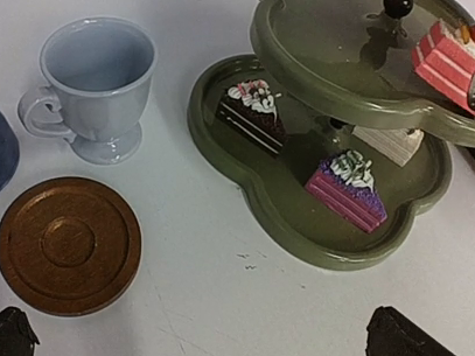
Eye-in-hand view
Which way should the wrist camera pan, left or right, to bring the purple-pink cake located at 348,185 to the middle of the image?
right
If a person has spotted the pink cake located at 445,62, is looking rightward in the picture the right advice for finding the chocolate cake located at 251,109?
no
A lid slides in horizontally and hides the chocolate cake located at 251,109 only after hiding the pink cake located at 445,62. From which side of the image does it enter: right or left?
right
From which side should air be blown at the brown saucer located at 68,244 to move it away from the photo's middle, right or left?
right
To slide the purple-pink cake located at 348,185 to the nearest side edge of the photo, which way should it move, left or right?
right
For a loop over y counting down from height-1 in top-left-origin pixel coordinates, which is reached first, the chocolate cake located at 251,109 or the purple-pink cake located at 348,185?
the purple-pink cake
